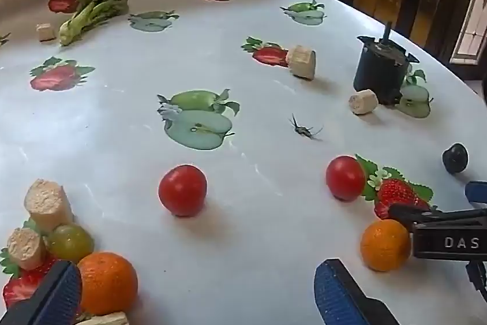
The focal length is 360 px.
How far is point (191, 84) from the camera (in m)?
0.34
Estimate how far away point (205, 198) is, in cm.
22.1
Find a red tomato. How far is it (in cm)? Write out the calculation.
Pixel: (184, 187)
Edge pixels: (182, 165), (182, 216)
Size in pixels = 216 − 165 = 51 px
True size ≈ 3.2 cm
Depth = focal length × true size ÷ size in pixels = 360 × 3.2 ÷ 51 = 22.6 cm
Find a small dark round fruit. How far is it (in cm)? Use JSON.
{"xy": [456, 156], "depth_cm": 27.0}
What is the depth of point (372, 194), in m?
0.25
